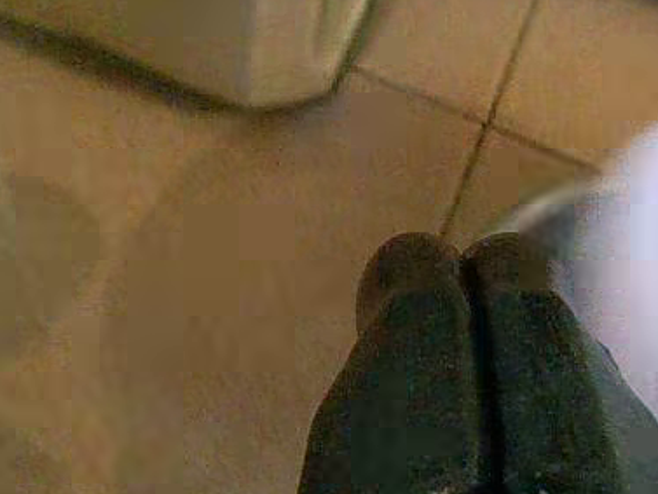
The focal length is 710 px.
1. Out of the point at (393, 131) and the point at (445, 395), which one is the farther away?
The point at (393, 131).
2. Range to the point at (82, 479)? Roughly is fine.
I'd say 15cm.
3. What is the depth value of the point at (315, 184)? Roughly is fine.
20cm or so.
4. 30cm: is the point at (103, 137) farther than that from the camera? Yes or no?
No
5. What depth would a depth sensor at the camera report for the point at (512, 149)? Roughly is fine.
Maybe 22cm.
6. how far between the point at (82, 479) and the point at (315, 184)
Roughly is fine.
roughly 9cm
